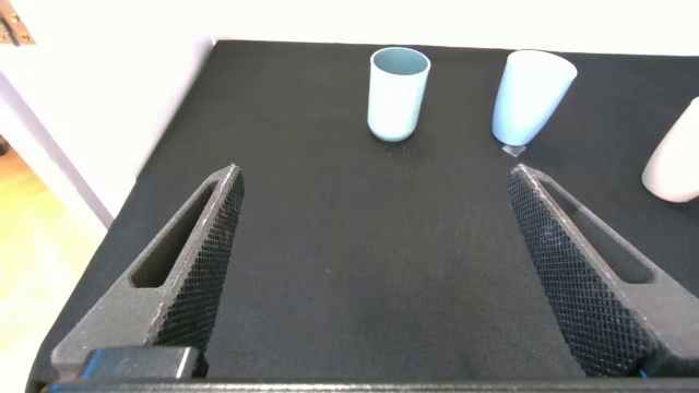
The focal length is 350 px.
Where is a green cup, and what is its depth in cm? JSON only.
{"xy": [398, 93], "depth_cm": 41.2}
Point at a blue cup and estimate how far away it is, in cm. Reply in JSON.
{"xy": [533, 97], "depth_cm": 40.9}
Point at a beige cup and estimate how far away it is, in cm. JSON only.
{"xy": [675, 164], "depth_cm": 38.4}
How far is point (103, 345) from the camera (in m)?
0.066
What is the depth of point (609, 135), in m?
0.490
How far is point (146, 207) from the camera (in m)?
0.394
